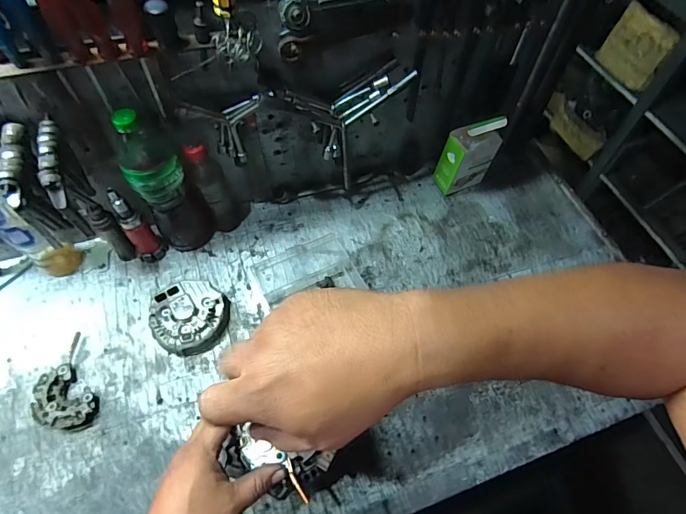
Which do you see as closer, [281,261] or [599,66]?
[281,261]

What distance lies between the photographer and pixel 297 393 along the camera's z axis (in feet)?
0.796

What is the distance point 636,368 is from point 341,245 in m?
0.555

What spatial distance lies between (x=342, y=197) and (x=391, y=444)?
45.9 centimetres

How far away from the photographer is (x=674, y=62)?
1.149 metres

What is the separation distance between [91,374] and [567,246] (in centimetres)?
83.8

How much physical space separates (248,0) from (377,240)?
423mm

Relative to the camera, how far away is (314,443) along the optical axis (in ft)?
0.852

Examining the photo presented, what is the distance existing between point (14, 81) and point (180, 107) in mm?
174

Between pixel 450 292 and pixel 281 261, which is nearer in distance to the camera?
pixel 450 292

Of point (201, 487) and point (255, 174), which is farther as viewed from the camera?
point (255, 174)

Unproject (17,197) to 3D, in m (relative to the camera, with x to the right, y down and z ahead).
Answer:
(-0.379, -0.070, 0.516)

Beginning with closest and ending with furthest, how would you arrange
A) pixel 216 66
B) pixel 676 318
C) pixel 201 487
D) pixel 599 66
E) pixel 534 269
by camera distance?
pixel 676 318, pixel 201 487, pixel 216 66, pixel 534 269, pixel 599 66

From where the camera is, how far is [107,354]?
67.0 cm

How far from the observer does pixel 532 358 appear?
24.7 centimetres

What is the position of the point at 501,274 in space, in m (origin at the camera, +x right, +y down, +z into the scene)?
(0.290, 0.032, 0.739)

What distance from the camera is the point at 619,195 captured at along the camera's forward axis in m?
1.476

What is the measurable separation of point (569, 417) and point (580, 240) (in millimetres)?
343

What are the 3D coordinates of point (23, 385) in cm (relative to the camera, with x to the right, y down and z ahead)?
(-46.6, 19.0, 64.8)

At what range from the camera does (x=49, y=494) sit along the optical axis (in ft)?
1.877

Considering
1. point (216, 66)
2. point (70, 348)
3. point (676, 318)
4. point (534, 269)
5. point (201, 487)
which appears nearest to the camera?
point (676, 318)

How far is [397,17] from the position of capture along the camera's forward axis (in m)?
0.581

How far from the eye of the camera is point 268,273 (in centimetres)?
73.8
